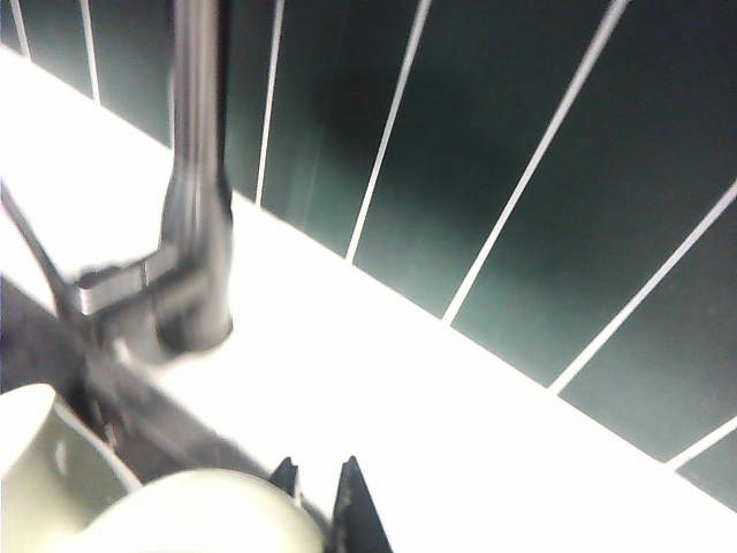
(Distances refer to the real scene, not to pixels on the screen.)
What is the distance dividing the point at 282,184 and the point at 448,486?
0.737 feet

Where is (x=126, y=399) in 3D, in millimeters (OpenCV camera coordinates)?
(-146, 73, 309)

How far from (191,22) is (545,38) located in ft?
0.476

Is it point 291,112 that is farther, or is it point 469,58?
point 291,112

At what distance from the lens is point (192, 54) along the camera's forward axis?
21.7 centimetres

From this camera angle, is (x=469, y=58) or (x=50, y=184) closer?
(x=469, y=58)

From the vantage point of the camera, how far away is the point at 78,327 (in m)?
0.263

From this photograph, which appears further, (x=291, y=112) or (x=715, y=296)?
(x=291, y=112)

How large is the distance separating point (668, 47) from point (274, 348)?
0.285 meters

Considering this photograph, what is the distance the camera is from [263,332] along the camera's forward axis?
0.377 m

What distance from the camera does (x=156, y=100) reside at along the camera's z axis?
38.7 cm

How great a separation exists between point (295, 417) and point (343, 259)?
111mm

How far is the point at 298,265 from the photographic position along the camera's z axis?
370mm

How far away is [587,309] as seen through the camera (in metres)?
0.276

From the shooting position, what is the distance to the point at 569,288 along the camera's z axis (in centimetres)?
27.5

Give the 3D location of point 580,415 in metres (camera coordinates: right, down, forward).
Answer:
(0.125, 0.085, 0.320)

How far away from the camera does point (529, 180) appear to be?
25.6cm
